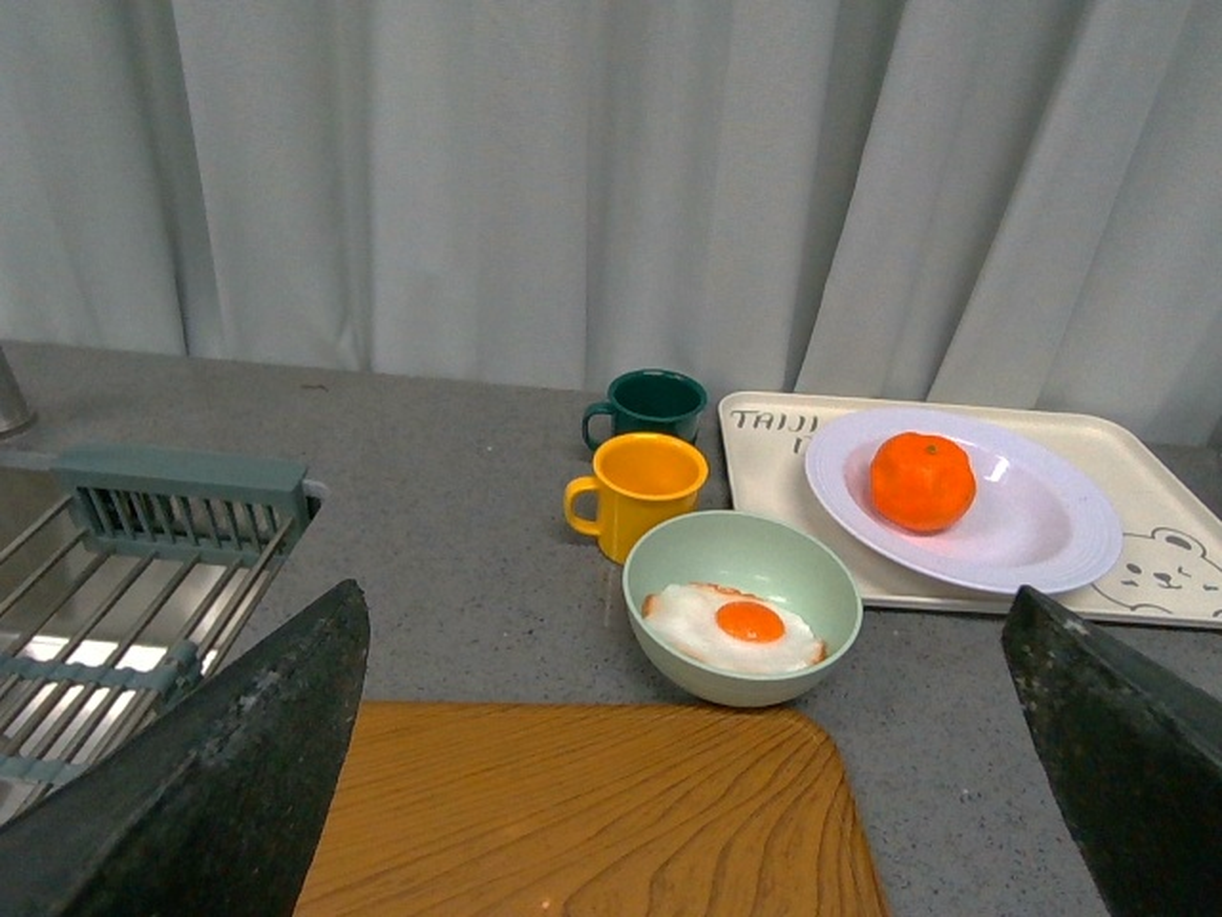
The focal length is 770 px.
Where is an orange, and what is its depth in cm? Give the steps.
Position in the image: (923, 482)
Edges: (871, 482), (974, 482)
Size in pixels = 974 - 871 = 103 px
Real size ≈ 7.0 cm
Depth = focal length * real size / size in pixels = 770 * 7.0 / 103 = 52.3 cm
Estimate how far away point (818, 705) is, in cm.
43.8
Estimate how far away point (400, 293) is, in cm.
68.6
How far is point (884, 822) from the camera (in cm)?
37.7
